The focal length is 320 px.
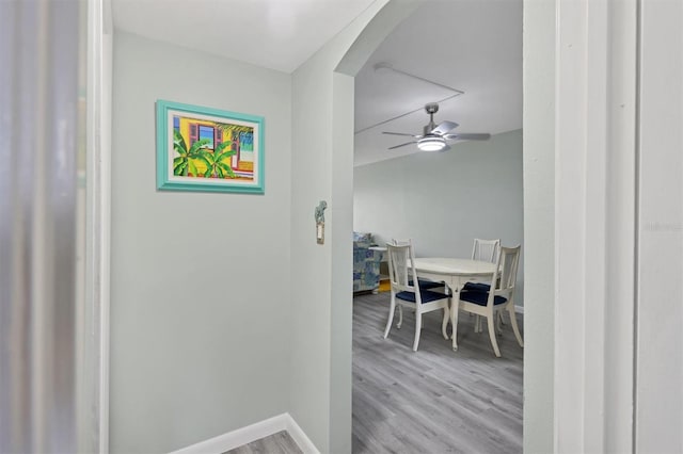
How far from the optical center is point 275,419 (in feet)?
6.71

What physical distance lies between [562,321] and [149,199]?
6.00ft

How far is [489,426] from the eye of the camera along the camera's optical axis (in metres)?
2.10

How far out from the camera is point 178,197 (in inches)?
69.7

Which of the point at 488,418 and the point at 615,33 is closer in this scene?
the point at 615,33

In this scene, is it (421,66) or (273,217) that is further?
(421,66)

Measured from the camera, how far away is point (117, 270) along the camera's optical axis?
1627 mm

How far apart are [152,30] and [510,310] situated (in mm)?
3724

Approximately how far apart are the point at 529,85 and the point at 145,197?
1749 mm

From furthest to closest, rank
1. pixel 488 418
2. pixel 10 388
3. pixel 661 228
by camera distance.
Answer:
pixel 488 418 → pixel 661 228 → pixel 10 388

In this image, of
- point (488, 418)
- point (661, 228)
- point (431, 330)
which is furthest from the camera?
point (431, 330)

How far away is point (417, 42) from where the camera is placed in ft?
7.57

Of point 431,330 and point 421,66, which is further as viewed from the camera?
point 431,330

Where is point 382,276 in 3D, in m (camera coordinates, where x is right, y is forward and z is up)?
(0.91, 7.20, -1.10)

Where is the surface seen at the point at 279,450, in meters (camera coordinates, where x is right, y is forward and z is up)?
(-0.37, 1.90, -1.31)

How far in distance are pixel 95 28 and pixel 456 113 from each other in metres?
4.17

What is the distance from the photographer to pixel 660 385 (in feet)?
1.45

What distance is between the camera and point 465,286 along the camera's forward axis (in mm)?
3996

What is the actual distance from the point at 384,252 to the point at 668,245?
6475 millimetres

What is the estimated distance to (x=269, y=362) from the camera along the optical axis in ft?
6.74

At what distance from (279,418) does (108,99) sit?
201cm

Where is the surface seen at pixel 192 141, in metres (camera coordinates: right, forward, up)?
(-0.82, 1.78, 0.47)

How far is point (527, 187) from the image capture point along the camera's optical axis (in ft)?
2.33
